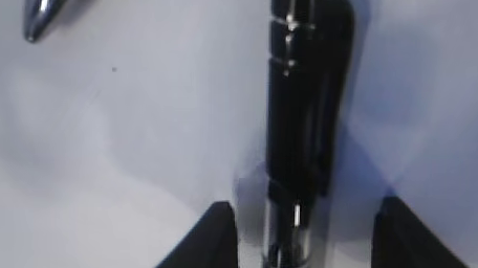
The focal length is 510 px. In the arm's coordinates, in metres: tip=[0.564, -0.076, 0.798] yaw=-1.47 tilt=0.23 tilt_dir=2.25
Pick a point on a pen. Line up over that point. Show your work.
Pen: at (298, 191)
Going straight down, the gripper lands at: (303, 216)
Error right in the image ≈ 0.000 m
Error up in the image ≈ 0.014 m
Image right, in the arm's axes = (cos(yaw), sin(yaw)) = (cos(-1.47), sin(-1.47)) = (0.101, -0.995)
Image up, in the arm's axes = (-sin(yaw), cos(yaw)) = (0.995, 0.101)
Move = error right · image right + error up · image up = 0.000 · (0.101, -0.995) + 0.014 · (0.995, 0.101) = (0.014, 0.001) m
Target = tip + move = (0.564, -0.076) + (0.014, 0.001) = (0.578, -0.075) m
Length of the move = √(0.014² + 0.001²) = 0.014 m
Lined up already (within 0.02 m)? 0.014 < 0.02, so yes
